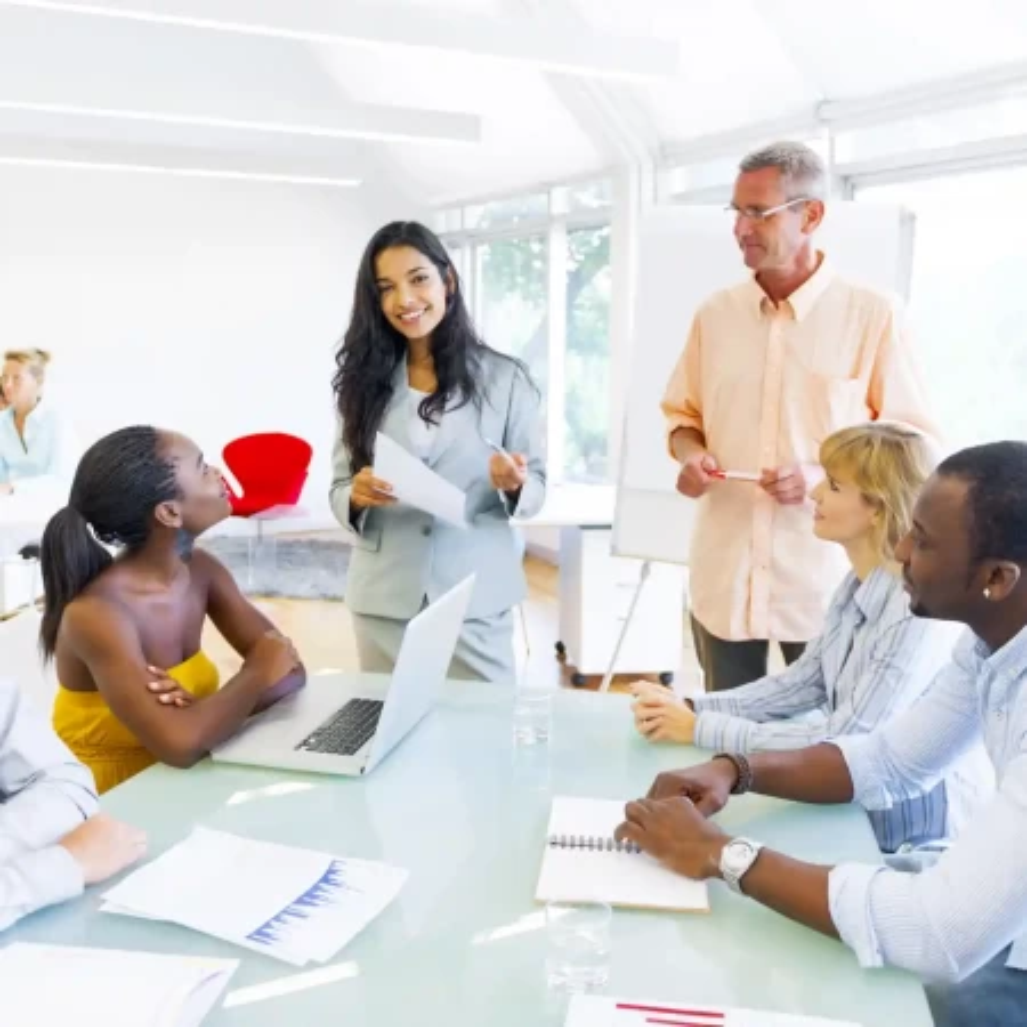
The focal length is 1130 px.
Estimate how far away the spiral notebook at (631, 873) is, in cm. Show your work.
Edges: (538, 877), (707, 888)
True size ≈ 19.4 cm
Apparent size = sqrt((707 - 538)^2 + (888 - 877)^2) = 169 px
Depth = focal length * true size / apparent size = 1130 * 19.4 / 169 = 129.7 cm
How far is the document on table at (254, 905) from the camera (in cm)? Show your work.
Edges: (102, 909), (404, 872)
True size ≈ 33.4 cm
Apparent size = sqrt((404 - 102)^2 + (909 - 872)^2) = 304 px
Depth = focal length * true size / apparent size = 1130 * 33.4 / 304 = 124.2 cm
